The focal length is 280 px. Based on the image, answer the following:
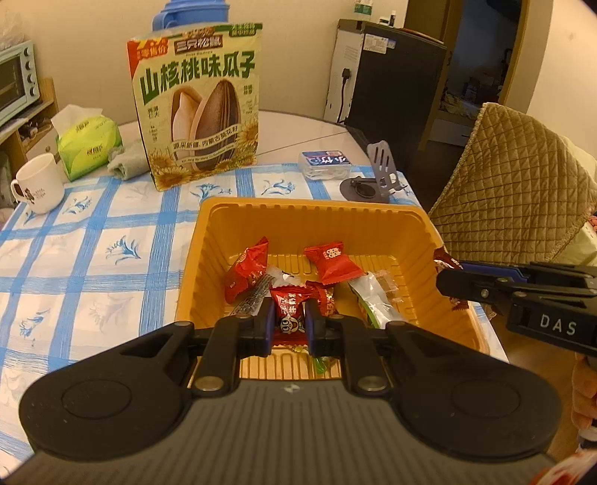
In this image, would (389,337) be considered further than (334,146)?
No

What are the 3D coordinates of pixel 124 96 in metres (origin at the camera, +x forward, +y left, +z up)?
(0.897, 0.692, 0.580)

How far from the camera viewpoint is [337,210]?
317 mm

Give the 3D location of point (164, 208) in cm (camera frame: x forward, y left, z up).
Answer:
(38.3, 18.9, 4.0)

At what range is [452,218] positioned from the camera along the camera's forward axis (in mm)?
760

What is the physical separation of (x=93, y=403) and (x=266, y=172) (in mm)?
455

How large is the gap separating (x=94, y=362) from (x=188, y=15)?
1.598 ft

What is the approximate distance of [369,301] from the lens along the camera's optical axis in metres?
0.274

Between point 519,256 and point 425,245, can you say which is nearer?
point 425,245

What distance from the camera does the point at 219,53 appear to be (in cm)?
31.4

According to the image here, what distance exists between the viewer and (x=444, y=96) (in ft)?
7.995

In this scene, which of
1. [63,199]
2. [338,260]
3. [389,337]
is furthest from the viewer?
[63,199]

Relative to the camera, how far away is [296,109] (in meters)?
1.072

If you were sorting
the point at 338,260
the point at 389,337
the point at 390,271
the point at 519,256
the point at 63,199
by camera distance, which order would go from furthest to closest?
the point at 519,256, the point at 63,199, the point at 390,271, the point at 338,260, the point at 389,337

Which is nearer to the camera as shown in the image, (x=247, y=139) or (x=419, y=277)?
(x=419, y=277)

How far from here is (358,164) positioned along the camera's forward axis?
1.746 feet

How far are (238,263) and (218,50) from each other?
28.8 cm

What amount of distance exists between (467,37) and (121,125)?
4.159 meters

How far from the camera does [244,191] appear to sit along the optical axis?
0.430 metres

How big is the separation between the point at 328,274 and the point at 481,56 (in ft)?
14.557

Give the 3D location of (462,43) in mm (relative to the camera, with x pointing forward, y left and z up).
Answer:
(2543, -2316, 2609)

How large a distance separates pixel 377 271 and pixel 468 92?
427.1 cm

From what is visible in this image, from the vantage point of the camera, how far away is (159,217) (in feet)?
1.208
